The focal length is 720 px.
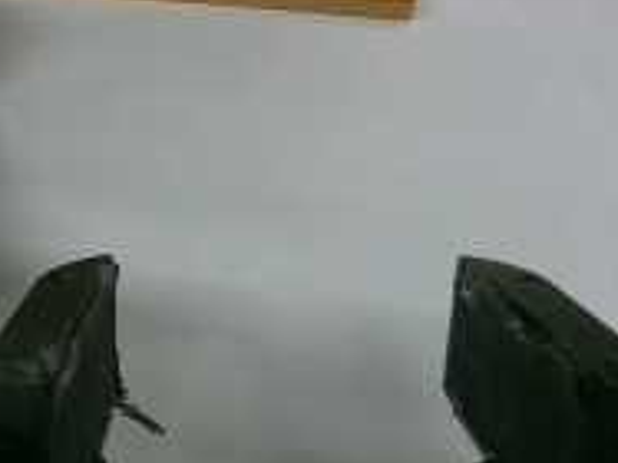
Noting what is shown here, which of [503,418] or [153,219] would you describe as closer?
[503,418]

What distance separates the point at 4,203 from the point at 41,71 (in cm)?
4.8

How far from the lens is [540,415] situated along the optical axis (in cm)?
7.8

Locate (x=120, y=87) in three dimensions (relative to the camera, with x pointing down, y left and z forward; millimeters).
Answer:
(-39, 52, 193)

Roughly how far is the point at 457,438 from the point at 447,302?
0.029 m

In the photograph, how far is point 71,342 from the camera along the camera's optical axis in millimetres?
74

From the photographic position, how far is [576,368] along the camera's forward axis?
0.242 ft

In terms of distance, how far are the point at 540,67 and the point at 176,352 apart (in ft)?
0.391

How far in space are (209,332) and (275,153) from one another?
0.051 meters

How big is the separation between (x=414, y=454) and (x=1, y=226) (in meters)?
0.106

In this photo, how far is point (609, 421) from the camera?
71 mm

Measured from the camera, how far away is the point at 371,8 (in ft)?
0.675

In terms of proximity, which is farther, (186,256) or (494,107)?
(494,107)

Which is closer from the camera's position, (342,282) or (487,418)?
(487,418)

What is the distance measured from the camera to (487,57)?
0.647 feet

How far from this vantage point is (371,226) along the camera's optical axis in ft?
0.537

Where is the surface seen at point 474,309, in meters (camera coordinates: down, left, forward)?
(0.010, -0.020, 0.093)

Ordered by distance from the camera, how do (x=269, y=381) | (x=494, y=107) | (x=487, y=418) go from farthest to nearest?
(x=494, y=107), (x=269, y=381), (x=487, y=418)

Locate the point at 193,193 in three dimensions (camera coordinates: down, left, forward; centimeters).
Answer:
(-0.9, 2.8, 17.0)

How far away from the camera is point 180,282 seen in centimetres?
15.5

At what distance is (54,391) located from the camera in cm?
6.7

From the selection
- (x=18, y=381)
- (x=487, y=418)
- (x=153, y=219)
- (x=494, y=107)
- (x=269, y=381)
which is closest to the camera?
(x=18, y=381)
